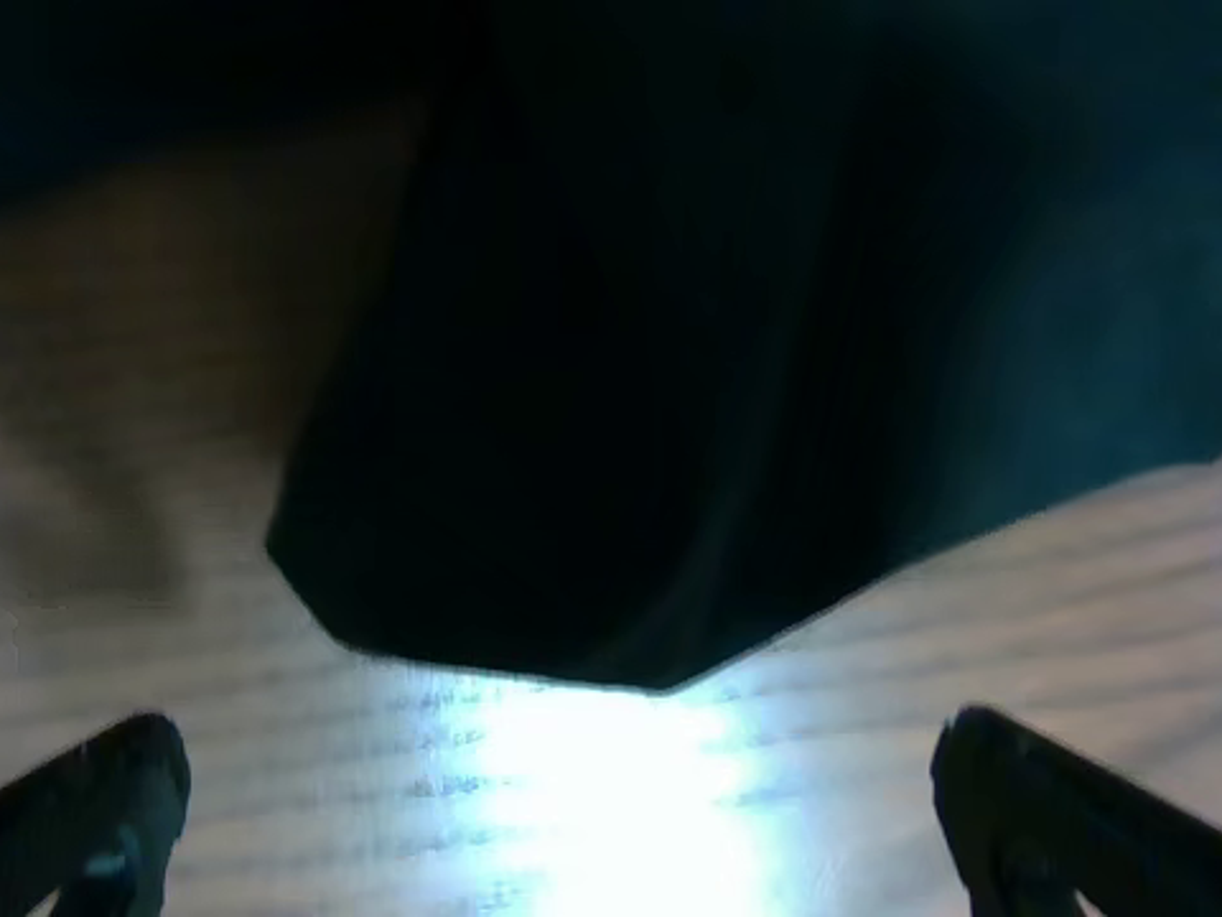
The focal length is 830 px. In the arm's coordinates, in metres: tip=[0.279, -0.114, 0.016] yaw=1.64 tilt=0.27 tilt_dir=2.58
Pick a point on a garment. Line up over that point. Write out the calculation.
Garment: at (866, 268)
Going straight down, the gripper lands at: (529, 651)
Offset right in the image: about 0.047 m
Offset up in the image: about 0.055 m
Image right, in the arm's axes = (cos(yaw), sin(yaw)) = (cos(1.64), sin(1.64)) = (-0.069, 0.998)
Image up, in the arm's axes = (-sin(yaw), cos(yaw)) = (-0.998, -0.069)
Move = offset right * image right + offset up * image up = 0.047 * (-0.069, 0.998) + 0.055 * (-0.998, -0.069) = (-0.058, 0.043) m
New position = tip + move = (0.279, -0.114) + (-0.058, 0.043) = (0.221, -0.071) m
Distance to move = sqrt((-0.058)^2 + 0.043^2) = 0.072 m
Lined up before moving (within 0.02 m)? 0.072 >= 0.02, so no
